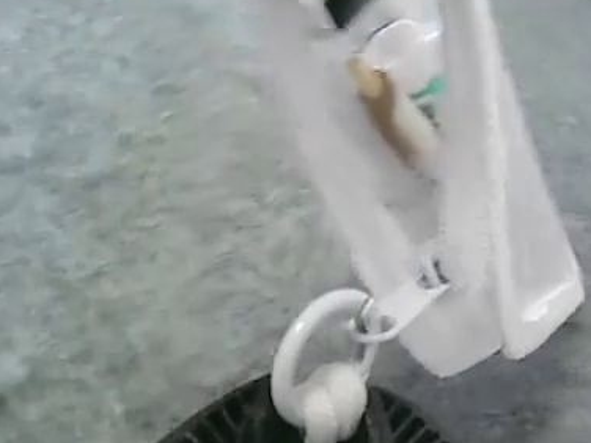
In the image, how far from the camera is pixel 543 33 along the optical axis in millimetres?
400

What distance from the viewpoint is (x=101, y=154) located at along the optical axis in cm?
28.5

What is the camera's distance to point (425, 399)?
247 mm

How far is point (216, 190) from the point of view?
28.4 centimetres

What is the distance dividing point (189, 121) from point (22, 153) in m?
0.07

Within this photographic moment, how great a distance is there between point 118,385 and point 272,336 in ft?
0.17

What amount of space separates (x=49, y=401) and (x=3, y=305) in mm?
38

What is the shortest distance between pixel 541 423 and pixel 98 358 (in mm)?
157

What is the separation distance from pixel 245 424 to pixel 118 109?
0.691ft

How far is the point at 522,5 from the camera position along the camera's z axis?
1.349 ft

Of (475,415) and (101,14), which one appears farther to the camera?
(101,14)

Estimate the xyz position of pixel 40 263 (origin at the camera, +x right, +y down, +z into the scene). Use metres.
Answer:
(-0.087, 0.015, 0.254)

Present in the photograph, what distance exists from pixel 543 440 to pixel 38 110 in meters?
0.23

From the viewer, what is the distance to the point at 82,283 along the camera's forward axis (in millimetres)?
252

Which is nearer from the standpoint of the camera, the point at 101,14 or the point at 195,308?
the point at 195,308

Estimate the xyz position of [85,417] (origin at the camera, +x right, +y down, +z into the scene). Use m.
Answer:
(-0.065, 0.061, 0.227)

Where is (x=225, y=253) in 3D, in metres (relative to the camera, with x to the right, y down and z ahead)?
(-0.026, 0.012, 0.268)

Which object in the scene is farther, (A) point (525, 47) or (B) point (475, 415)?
(A) point (525, 47)

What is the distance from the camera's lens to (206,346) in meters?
0.25

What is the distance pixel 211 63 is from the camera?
326 mm

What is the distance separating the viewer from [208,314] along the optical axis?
253mm
